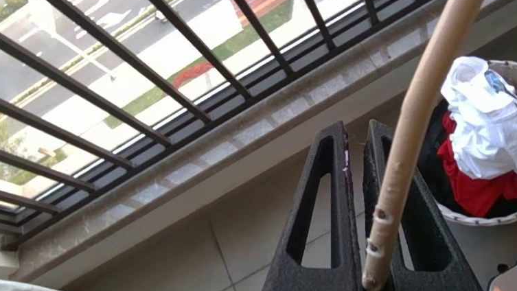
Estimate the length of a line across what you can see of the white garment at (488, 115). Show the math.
Real span ≈ 26.2 cm
Edge pixels: (471, 57), (505, 173)
Apparent span = √((505 − 471)² + (173 − 57)²) = 121 px
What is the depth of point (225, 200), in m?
1.480
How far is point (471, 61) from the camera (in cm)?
96.6
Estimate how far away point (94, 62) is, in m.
0.935
